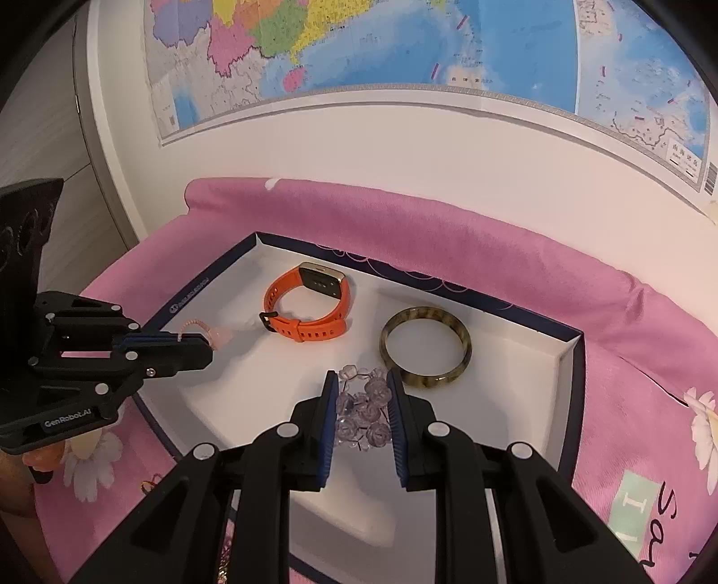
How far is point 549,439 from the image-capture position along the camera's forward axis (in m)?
0.125

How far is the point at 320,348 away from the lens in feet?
0.619

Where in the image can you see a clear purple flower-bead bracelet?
(364, 413)

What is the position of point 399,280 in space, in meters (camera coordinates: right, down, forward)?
(0.029, -0.023, 0.202)

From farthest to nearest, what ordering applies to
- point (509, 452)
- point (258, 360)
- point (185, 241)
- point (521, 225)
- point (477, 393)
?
1. point (185, 241)
2. point (521, 225)
3. point (258, 360)
4. point (477, 393)
5. point (509, 452)

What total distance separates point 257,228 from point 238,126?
0.563 ft

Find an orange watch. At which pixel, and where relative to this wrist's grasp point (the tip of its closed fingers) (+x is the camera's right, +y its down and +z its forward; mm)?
(310,306), offset (-41, -41, 89)

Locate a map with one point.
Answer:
(404,45)

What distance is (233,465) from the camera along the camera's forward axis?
6.8 cm

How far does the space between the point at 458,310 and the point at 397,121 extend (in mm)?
180

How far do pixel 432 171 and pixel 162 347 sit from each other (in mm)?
253

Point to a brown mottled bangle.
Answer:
(426, 346)

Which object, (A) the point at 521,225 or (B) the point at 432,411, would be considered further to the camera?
(A) the point at 521,225

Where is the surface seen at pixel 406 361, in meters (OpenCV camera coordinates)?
(0.030, 0.033, 0.176)

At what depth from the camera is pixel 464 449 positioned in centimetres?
6.8

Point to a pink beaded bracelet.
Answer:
(211, 335)

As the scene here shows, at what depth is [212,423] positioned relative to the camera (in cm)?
15.3

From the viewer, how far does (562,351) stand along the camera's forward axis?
156 millimetres

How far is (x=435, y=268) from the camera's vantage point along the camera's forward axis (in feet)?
0.859

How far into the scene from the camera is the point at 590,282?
0.175 meters

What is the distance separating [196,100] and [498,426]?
1.941ft

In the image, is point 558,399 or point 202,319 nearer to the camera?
point 558,399
